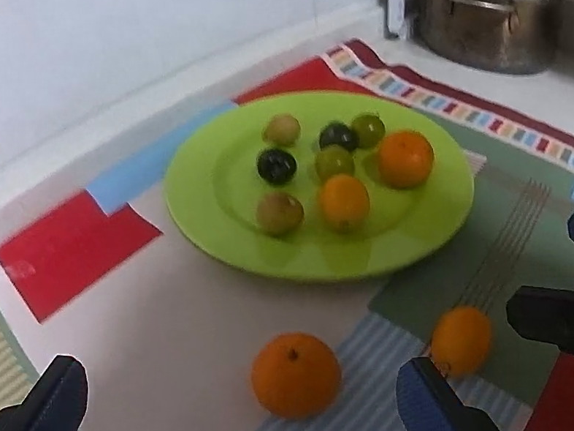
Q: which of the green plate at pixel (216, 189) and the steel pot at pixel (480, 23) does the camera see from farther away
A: steel pot
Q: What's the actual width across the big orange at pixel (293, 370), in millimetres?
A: 40
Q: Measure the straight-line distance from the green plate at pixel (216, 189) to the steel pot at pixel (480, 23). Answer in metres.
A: 0.359
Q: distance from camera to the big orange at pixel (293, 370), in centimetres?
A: 18.3
